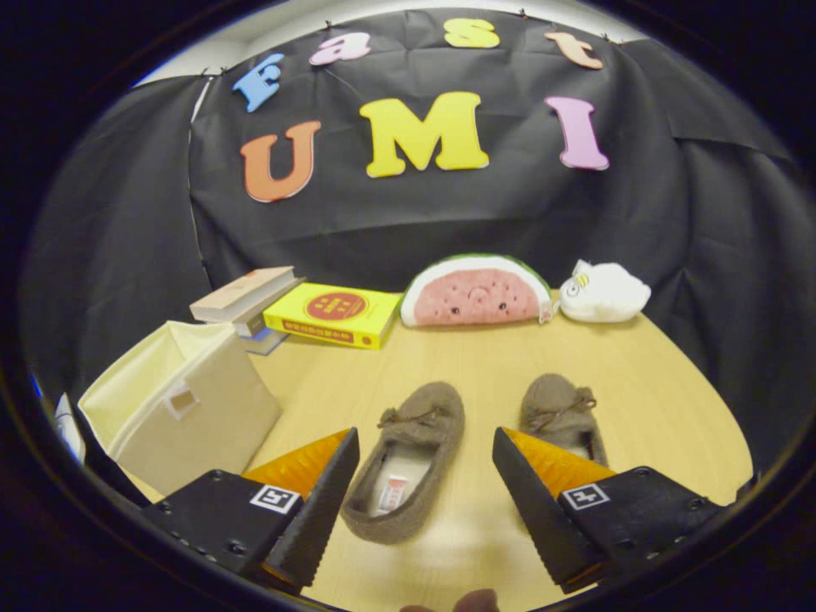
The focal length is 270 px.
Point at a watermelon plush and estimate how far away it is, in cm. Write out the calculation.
Location: (477, 290)
Edges: (406, 291), (548, 286)
Span in pixels = √((548 − 406)² + (291 − 286)²) = 142 px
Actual span ≈ 28.2 cm
Depth = focal length × actual span / span in pixels = 270 × 28.2 / 142 = 53.6 cm
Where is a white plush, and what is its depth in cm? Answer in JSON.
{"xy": [605, 294], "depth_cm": 45.8}
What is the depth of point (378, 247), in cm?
80.4
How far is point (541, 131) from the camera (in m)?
0.582
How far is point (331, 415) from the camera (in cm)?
34.8
